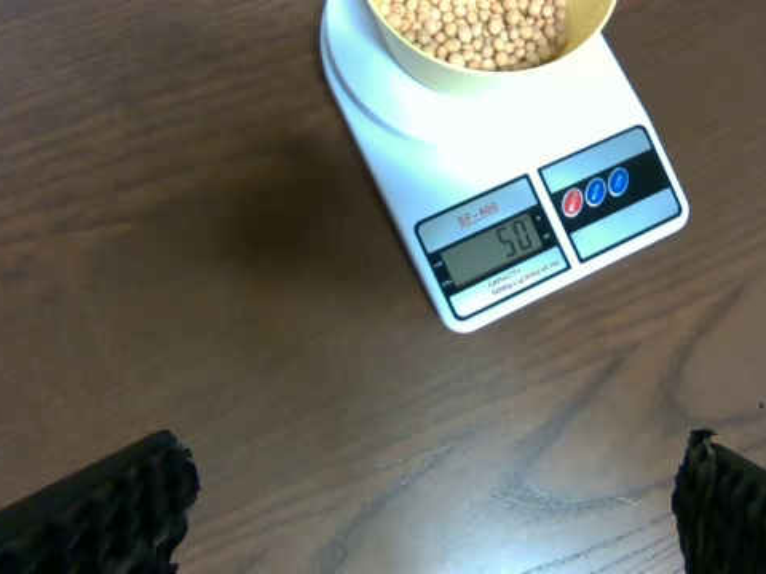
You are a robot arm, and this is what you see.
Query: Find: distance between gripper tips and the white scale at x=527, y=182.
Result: 205 mm.
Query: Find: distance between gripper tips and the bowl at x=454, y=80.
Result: 182 mm.
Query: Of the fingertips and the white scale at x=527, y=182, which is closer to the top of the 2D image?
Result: The white scale at x=527, y=182.
